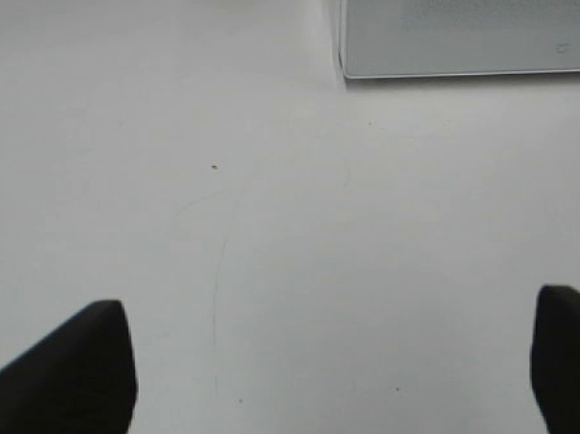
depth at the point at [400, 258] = 43.7 cm
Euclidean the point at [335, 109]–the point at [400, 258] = 15.7 cm
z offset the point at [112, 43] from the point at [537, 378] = 48.1 cm
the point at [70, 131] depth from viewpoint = 52.9 cm
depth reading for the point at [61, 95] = 55.8 cm
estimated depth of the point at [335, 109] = 53.2 cm
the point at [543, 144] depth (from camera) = 49.6 cm
